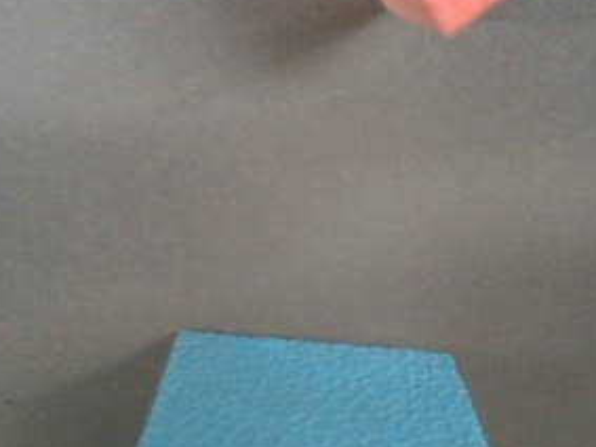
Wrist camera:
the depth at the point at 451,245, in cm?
About 16.5 centimetres from the camera.
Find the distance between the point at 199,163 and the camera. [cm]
It's 16.1 centimetres away.
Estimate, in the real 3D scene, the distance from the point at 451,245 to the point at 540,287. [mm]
Somewhere around 21 millimetres.
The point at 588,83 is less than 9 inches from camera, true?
Yep
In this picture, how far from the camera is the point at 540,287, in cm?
Close to 16.6 centimetres.
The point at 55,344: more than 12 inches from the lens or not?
Nope
